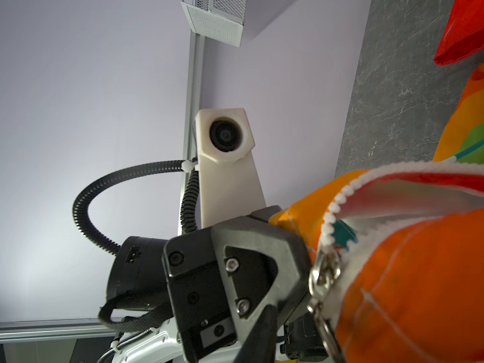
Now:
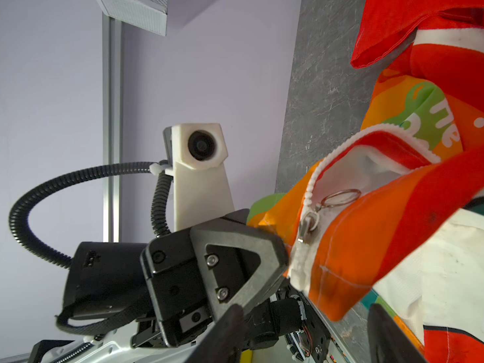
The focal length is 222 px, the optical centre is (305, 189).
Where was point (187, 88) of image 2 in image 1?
[255, 94]
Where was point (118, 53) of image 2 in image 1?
[201, 65]
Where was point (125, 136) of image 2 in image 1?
hidden
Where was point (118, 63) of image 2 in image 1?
[200, 73]
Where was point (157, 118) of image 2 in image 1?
hidden
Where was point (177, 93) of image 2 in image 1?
[245, 99]
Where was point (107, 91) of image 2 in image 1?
[190, 98]
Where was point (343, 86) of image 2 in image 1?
[419, 87]
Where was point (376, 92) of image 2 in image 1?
[467, 91]
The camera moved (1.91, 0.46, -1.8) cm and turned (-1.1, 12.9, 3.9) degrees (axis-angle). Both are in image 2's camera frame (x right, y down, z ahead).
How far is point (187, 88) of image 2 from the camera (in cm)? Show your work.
In image 1: (255, 94)
Lens distortion: small, but non-square pixels can throw off triangulation
Depth by eye ≈ 53.7 cm
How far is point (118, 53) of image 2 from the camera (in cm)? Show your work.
In image 1: (201, 65)
Lens distortion: small, but non-square pixels can throw off triangulation
Depth by eye ≈ 45.2 cm
